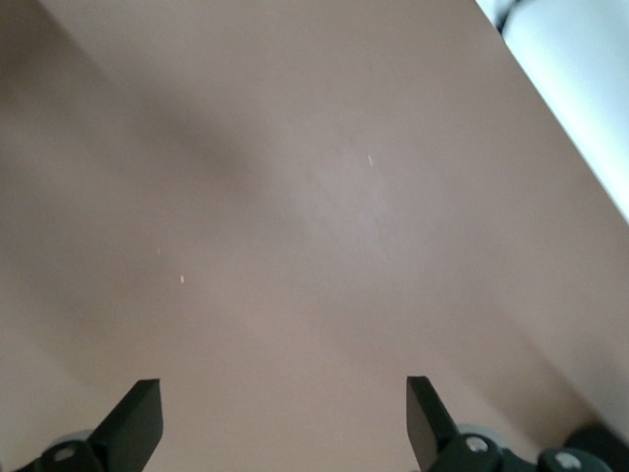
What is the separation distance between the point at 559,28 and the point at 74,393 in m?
0.759

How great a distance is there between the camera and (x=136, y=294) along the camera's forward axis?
1.695 ft

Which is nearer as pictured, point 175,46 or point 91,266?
point 175,46

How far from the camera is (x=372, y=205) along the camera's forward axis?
52.3cm

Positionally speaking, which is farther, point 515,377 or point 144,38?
point 515,377

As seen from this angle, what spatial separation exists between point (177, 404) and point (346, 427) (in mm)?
233

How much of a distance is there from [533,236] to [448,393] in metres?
0.247

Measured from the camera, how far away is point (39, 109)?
1.520 feet

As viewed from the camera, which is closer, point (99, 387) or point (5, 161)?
point (5, 161)

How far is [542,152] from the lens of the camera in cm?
53.0

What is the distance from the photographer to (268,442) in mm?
576

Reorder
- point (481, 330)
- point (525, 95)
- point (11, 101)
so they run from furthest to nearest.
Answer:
point (481, 330) → point (525, 95) → point (11, 101)

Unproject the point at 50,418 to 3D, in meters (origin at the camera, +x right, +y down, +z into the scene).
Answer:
(-0.345, 0.238, 0.538)

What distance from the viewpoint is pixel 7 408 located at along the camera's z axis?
530mm

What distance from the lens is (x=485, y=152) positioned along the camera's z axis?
0.523 meters

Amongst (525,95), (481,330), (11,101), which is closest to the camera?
(11,101)

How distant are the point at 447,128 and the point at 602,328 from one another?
0.367 meters

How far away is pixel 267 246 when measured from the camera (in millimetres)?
521

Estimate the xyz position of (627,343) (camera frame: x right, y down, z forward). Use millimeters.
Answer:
(450, 154, 597)

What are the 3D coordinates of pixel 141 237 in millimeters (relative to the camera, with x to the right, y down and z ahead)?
(-210, 2, 503)

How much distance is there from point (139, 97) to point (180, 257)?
0.192m

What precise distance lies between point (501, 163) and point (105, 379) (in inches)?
22.84

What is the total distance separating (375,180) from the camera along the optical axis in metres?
0.517
